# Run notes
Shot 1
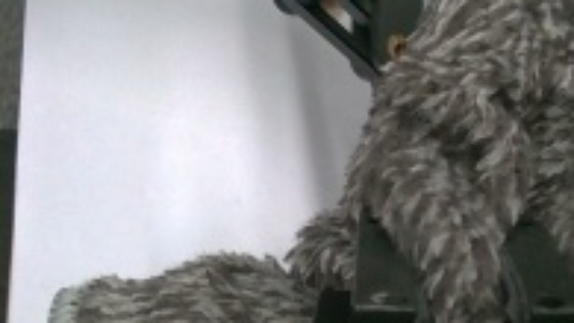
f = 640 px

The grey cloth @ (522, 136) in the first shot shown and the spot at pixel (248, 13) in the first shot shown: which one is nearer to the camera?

grey cloth @ (522, 136) in the first shot shown

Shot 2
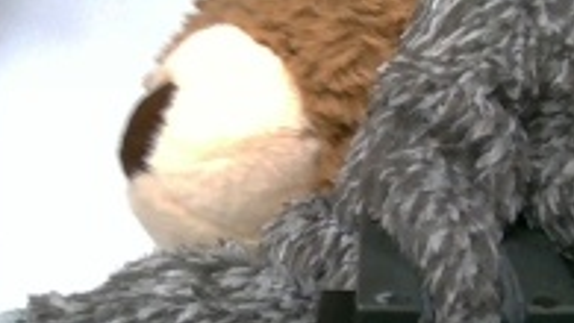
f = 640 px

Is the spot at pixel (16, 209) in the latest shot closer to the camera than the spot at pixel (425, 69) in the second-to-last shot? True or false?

False.

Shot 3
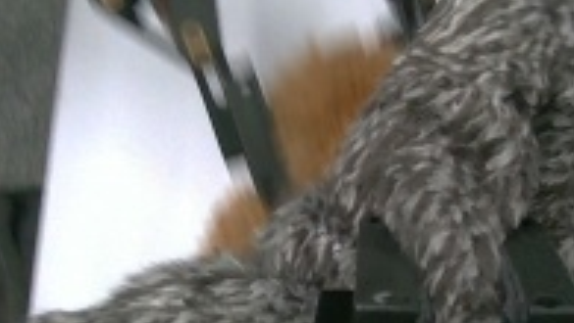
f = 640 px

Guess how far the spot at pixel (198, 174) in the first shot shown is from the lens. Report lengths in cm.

21.9

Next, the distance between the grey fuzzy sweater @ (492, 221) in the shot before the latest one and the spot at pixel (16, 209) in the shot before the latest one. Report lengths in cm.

21.4

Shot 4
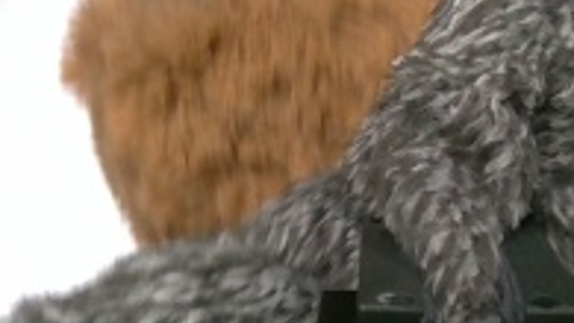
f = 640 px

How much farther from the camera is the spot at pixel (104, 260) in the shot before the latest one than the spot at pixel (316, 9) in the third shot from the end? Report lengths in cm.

7.7

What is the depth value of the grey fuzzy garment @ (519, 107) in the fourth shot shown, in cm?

8.9

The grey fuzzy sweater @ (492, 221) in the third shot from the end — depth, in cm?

8.5

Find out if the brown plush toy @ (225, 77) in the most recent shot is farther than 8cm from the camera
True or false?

True.

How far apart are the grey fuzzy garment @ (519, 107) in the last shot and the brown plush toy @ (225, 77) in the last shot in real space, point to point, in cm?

6.7

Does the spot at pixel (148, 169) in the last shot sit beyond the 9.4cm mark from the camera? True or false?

True.

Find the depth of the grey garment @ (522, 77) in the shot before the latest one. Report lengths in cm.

9.1

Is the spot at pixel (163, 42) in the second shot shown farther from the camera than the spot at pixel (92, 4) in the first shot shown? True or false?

True.

